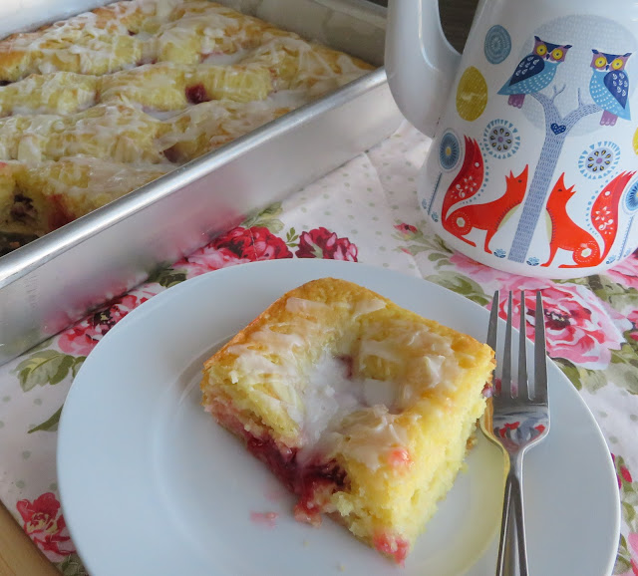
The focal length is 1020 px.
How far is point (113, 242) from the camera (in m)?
0.462
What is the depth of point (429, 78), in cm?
49.5
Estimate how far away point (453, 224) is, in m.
0.506
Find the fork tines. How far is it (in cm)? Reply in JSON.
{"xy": [522, 351], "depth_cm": 43.2}
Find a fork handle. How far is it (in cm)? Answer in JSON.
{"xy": [512, 525], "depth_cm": 36.8}
